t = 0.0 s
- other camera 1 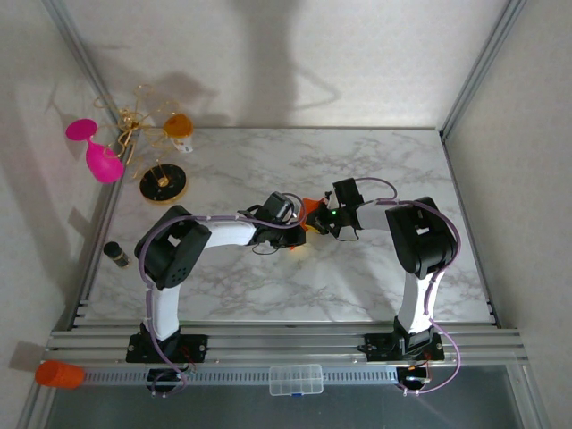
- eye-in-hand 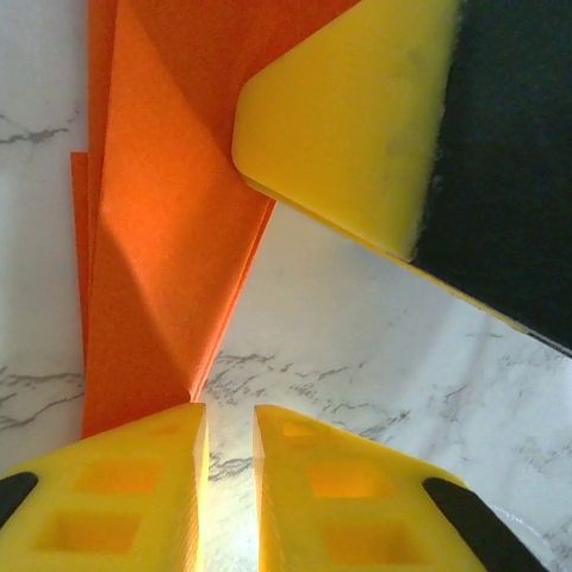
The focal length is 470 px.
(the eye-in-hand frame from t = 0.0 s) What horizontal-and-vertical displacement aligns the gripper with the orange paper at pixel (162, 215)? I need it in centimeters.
left by 1.2 cm, then up by 4.4 cm
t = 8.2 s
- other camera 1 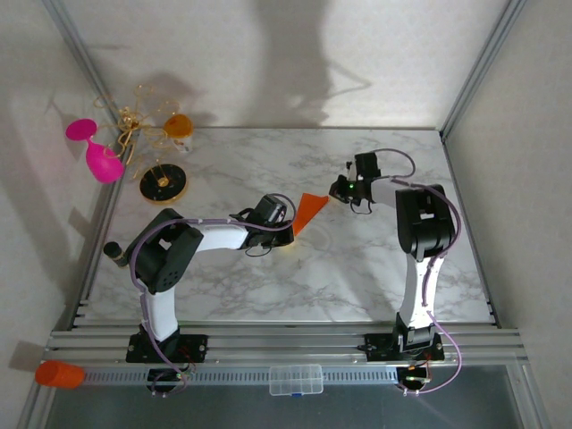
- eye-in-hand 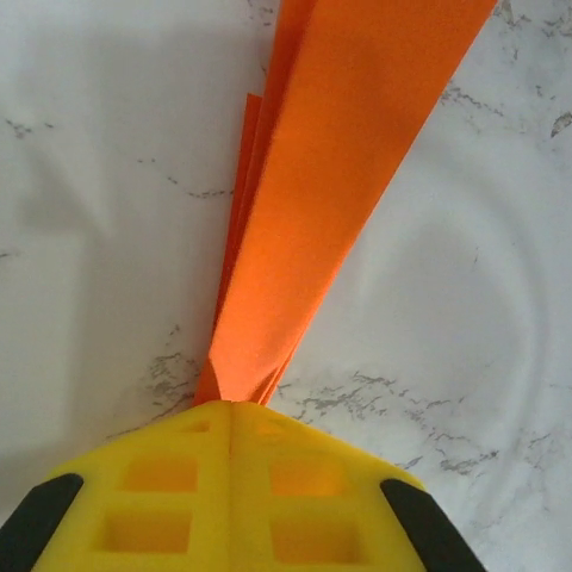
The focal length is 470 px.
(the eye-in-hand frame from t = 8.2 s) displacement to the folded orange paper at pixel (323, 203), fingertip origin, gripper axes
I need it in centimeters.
right by 1.9 cm, then up by 3.9 cm, then forward by 2.5 cm
